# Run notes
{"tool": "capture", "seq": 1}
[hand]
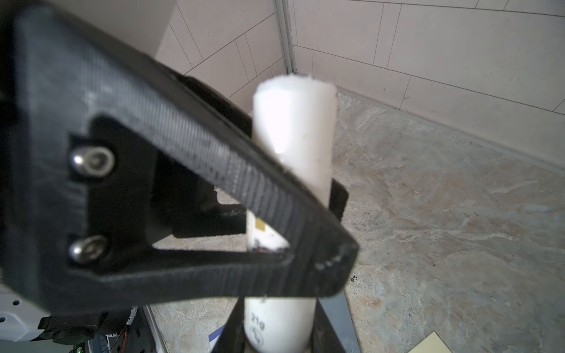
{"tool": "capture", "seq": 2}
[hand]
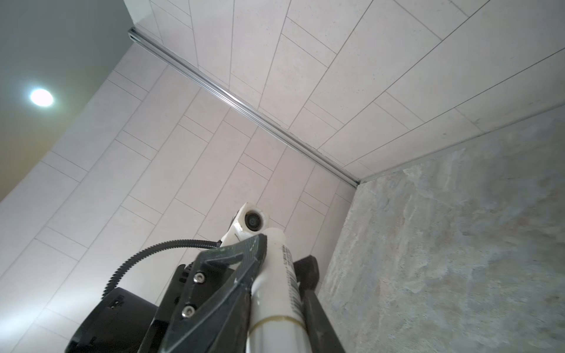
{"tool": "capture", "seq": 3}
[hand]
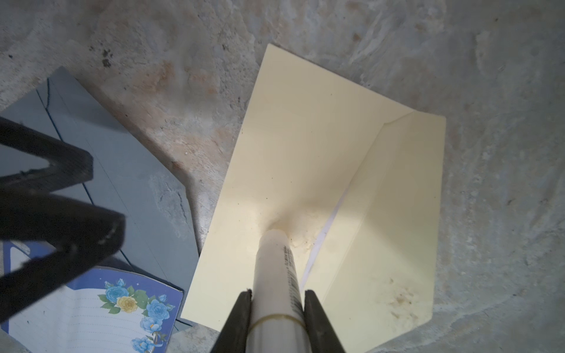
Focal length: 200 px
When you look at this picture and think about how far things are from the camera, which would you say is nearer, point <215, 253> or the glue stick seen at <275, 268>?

The glue stick seen at <275, 268>.

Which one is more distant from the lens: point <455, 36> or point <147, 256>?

Point <147, 256>.

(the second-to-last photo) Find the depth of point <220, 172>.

Around 0.704m.

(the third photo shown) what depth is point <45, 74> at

Around 0.150m.

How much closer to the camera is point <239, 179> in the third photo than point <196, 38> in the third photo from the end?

0.364m.

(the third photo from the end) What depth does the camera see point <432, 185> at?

Around 0.398m.

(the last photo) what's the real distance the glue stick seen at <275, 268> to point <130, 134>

Around 0.143m.

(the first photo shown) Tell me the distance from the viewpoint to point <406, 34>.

Around 0.428m.

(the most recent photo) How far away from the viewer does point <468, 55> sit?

Around 0.129m.

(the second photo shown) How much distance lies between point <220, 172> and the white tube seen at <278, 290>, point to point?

Around 0.649m.

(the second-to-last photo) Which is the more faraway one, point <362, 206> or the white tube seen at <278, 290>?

Point <362, 206>.

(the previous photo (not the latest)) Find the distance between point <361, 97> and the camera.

Around 0.493m.

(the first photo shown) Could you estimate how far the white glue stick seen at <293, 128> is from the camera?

Around 0.049m.

